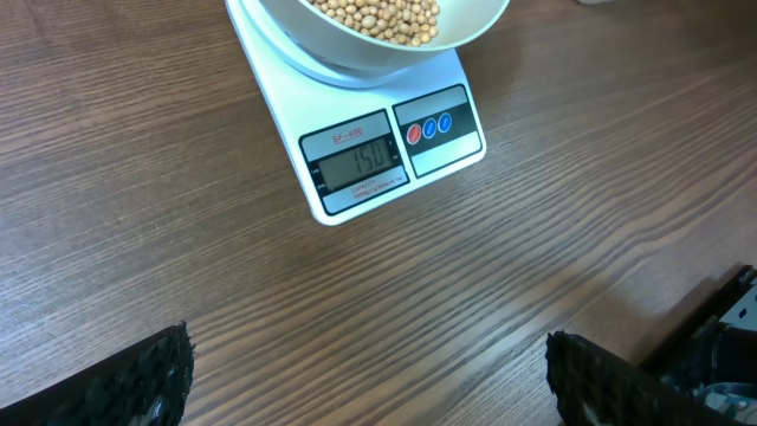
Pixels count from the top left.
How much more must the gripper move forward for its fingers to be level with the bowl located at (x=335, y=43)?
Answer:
14 cm along the approach axis.
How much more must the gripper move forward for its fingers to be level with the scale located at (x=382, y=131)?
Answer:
19 cm along the approach axis.
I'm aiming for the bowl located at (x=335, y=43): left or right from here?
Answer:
Hmm, left.
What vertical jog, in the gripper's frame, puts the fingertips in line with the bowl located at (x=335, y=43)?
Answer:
Move 6 cm up.
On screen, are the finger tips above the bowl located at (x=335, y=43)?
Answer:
No.
